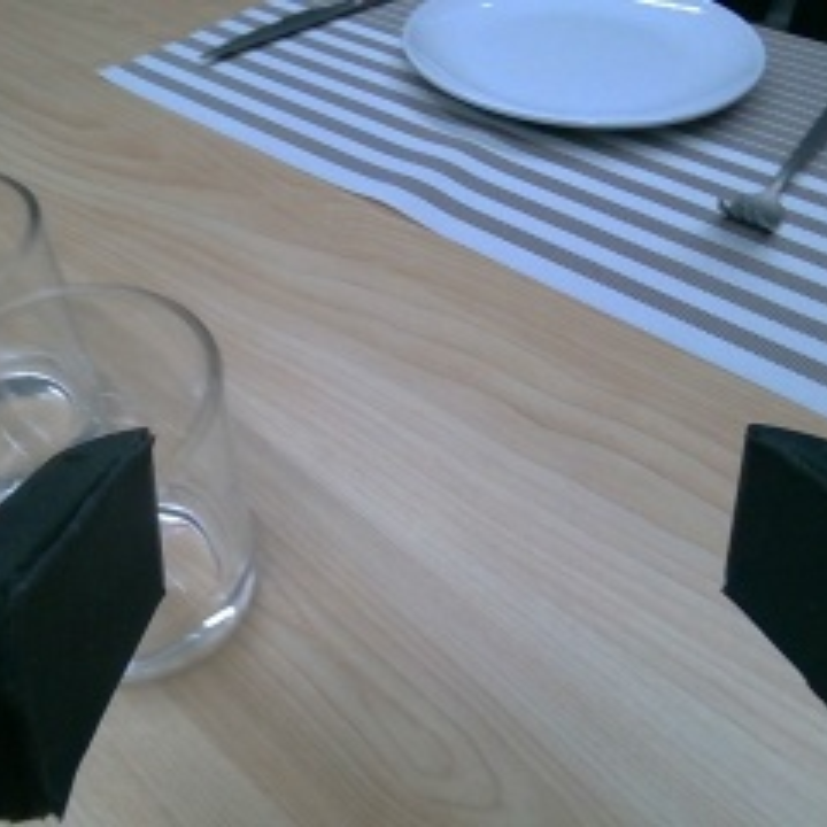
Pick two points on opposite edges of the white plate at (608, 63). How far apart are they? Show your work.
Physical size ≈ 19.0 cm
Edge pixels: (415, 63), (763, 63)
Size in the image = 763 − 415 = 348 px
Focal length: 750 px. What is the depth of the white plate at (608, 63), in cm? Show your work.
Distance = focal length × physical size ÷ size in the image = 750 × 19.0 ÷ 348 = 40.9 cm
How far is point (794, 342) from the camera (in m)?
0.285
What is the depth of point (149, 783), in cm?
18.8
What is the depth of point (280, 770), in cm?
18.9
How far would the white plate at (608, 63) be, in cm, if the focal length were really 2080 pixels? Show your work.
Distance = focal length × physical size ÷ size in the image = 2080 × 19.0 ÷ 348 = 113.6 cm
